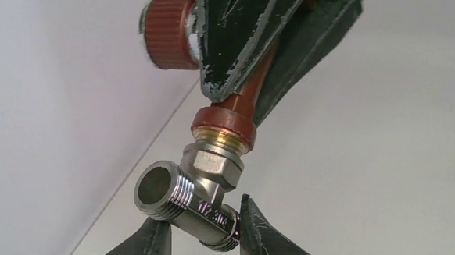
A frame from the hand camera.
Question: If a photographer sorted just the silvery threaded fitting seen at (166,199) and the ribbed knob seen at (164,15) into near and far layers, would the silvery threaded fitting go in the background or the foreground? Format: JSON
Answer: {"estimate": "the foreground"}

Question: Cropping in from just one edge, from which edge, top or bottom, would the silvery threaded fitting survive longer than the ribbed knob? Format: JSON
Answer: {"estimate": "top"}

